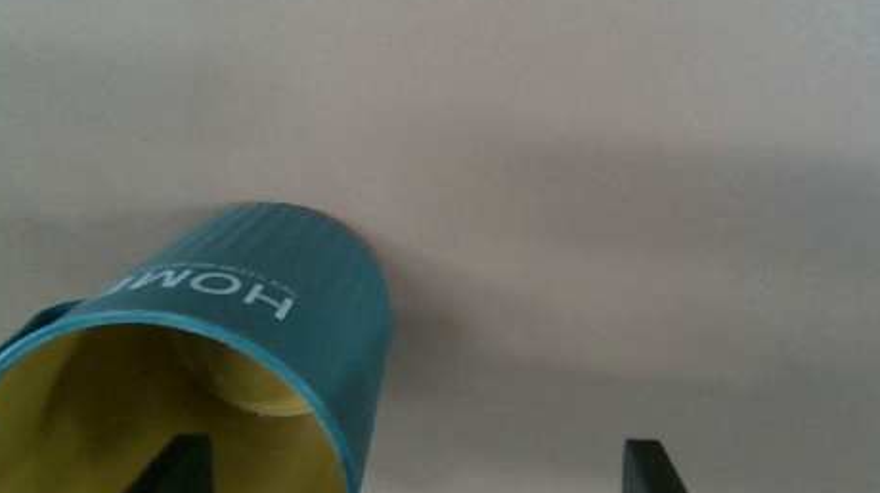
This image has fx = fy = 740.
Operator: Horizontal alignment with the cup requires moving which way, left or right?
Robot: I'm going with left.
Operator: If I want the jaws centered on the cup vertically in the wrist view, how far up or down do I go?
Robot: 3.3 centimeters up in the wrist view.
